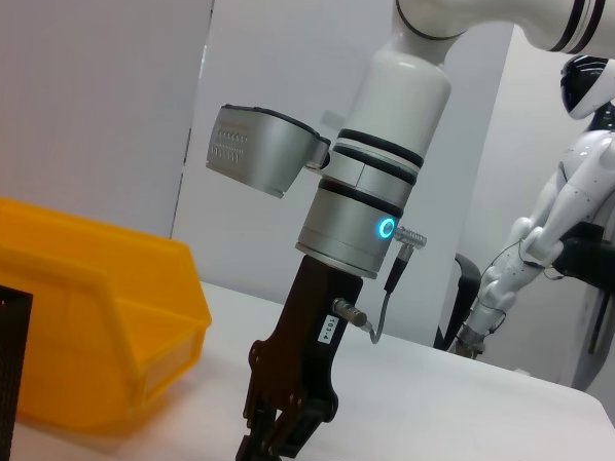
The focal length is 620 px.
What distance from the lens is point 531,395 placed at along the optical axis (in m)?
0.714

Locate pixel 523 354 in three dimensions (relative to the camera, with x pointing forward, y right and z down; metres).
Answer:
(2.579, 0.877, 0.506)

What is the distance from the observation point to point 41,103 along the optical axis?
63.2 centimetres

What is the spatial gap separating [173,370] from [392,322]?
462mm

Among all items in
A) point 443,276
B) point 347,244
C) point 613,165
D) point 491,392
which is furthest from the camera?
point 613,165

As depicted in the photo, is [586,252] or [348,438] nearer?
[348,438]

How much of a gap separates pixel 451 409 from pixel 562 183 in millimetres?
1585

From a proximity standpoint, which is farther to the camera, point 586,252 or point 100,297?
point 586,252

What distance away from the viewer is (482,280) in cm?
209.0

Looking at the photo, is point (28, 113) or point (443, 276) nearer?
point (28, 113)

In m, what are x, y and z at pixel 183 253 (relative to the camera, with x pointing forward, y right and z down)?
(0.533, -0.106, 0.019)

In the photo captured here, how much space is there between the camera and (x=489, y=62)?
826mm

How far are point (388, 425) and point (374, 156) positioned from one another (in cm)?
28.0

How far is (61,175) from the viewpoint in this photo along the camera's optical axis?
68.0 centimetres

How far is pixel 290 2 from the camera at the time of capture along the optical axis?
84.9 centimetres

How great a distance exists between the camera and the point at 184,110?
866 mm

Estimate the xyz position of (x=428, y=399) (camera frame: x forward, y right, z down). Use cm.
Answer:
(63.3, 12.1, 17.0)

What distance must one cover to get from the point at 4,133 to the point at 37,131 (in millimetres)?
38

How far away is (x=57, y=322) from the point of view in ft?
1.371

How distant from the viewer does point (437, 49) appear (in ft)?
1.354

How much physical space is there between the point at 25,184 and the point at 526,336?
2311 mm

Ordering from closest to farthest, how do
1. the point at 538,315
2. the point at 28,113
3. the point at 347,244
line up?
the point at 347,244 < the point at 28,113 < the point at 538,315

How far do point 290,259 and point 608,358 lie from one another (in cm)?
140.7
